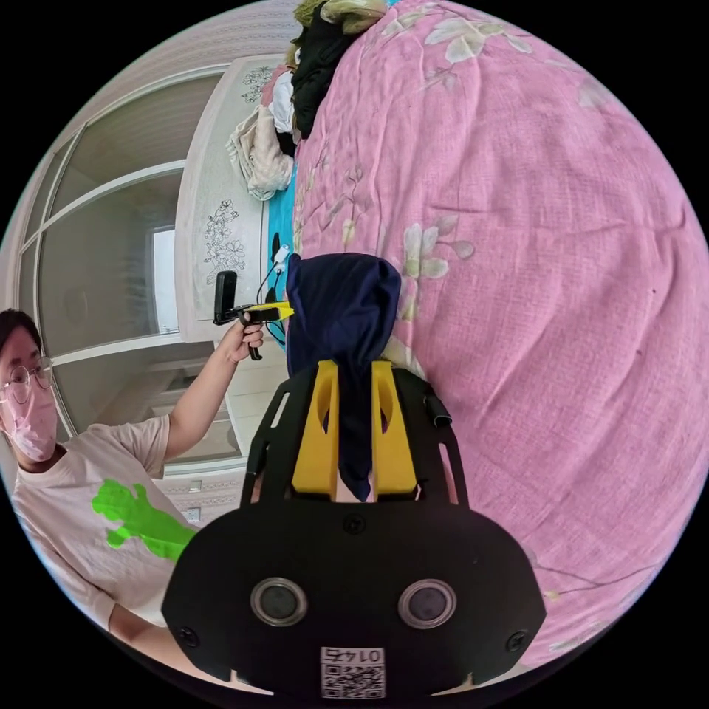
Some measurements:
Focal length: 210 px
The depth of pixel x=317, y=436 is 75 mm.
Of pixel x=250, y=243 and pixel x=408, y=256, nearest the camera position is pixel x=408, y=256.
Pixel x=317, y=436 lies at a distance from pixel x=458, y=517 of about 55 mm.
Between pixel x=480, y=402 and pixel x=458, y=517, the one that lies farther from the camera is pixel x=480, y=402.
The image puts pixel x=445, y=399 at a depth of 106 mm.
The distance from the camera to pixel x=472, y=282 is 83 mm.
